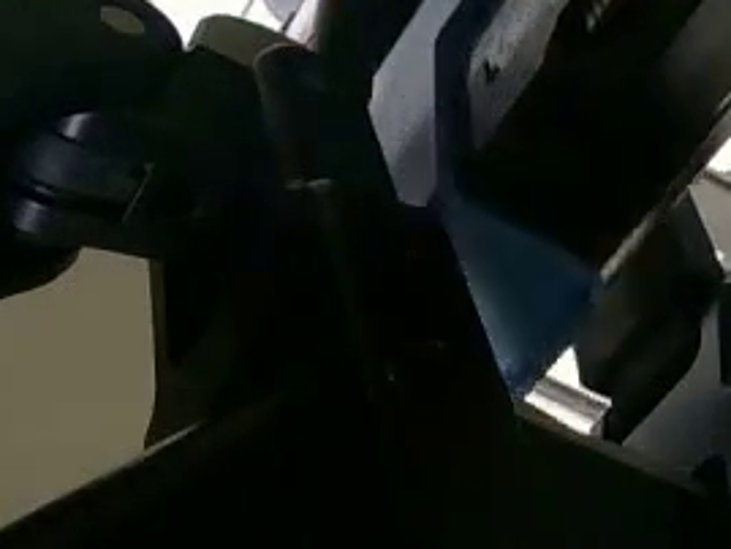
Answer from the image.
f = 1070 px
Prompt: Can you measure the spot at pixel [161, 52] to the spot at pixel [188, 373]? [cm] Tell me briefly.
Response: My estimate is 3.0 cm.

Prompt: Which is farther from the spot the photo was taken from, the spot at pixel [61, 534] or the spot at pixel [188, 373]? Tell me briefly.
Response: The spot at pixel [188, 373] is farther.

Prompt: Compute the depth of the spot at pixel [96, 515] in camera coordinates. [cm] Tell me briefly.
Response: It's 6.9 cm away.

Prompt: Depth estimate for the spot at pixel [341, 150], please. [cm] Tell me briefly.
Response: That's 10.3 cm.

Prompt: In this picture, how far from the camera is the spot at pixel [216, 139]? [cm] Tell me briefly.
Response: Its depth is about 10.1 cm.

Prompt: I'd like the distance from the camera to the spot at pixel [91, 161]. [cm] Tell me briefly.
Response: It's roughly 9.5 cm from the lens.

Prompt: What's the distance from my viewpoint to the spot at pixel [161, 52]? [cm] Tell me briefly.
Response: I'd say 10.1 cm.

Prompt: Tell me the distance between the spot at pixel [96, 515] and the spot at pixel [91, 161]. [cm] Tell me briefly.
Response: It's about 3.6 cm.

